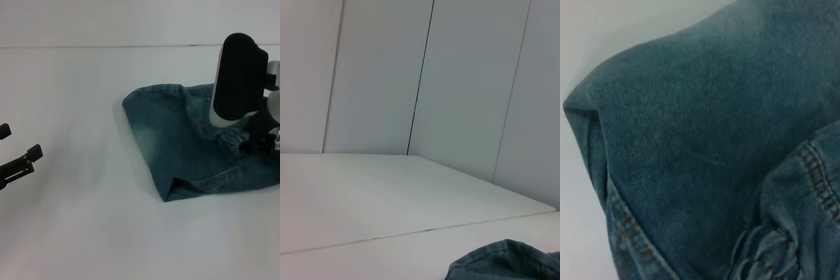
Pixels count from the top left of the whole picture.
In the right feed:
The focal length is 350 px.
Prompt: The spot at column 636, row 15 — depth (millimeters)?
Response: I'd estimate 234 millimeters.

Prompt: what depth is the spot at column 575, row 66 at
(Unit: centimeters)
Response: Roughly 21.9 centimeters from the viewpoint.

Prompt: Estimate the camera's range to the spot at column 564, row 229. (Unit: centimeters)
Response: Depth: 20.2 centimeters.

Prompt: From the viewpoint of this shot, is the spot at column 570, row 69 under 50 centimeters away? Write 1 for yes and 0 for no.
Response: 1

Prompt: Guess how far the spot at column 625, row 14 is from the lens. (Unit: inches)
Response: The spot at column 625, row 14 sits about 9.1 inches away.

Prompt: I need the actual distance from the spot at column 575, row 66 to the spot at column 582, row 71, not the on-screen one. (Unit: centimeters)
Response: approx 0.5 centimeters

